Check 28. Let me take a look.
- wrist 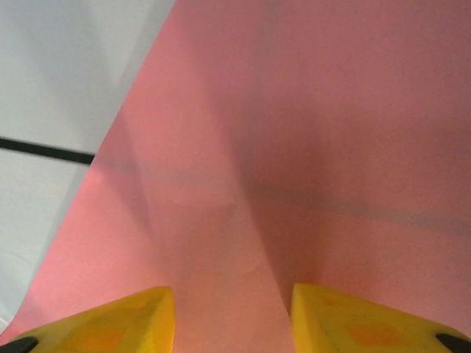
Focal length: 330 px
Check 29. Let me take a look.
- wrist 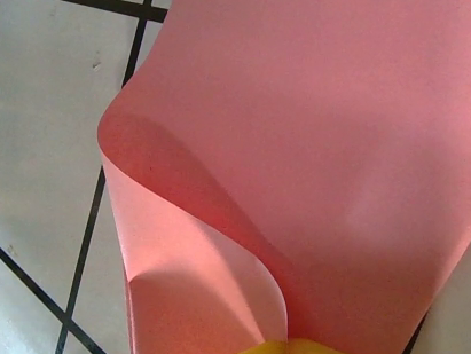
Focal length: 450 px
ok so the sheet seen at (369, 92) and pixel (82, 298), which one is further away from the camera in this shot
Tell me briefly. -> It's pixel (82, 298).
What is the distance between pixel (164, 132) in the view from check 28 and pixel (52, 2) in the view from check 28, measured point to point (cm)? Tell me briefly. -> It's about 5.5 centimetres.
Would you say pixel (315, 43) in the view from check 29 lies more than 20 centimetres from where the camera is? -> nope
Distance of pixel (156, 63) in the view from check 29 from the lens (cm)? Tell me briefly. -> Estimated at 12.9 centimetres.
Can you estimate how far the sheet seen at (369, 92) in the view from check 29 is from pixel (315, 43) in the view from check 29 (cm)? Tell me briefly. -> Estimated: 1.8 centimetres.
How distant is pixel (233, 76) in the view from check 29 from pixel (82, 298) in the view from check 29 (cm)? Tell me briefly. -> 8.7 centimetres or so.
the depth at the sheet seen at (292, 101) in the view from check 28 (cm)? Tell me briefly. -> Approximately 9.1 centimetres.
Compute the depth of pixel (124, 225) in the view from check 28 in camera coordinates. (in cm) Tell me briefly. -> Somewhere near 10.2 centimetres.
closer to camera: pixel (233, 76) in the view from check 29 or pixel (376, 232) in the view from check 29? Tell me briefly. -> Pixel (376, 232) in the view from check 29 sits closer.
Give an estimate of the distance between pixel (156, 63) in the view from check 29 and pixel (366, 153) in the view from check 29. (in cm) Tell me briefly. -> I'd say 6.9 centimetres.
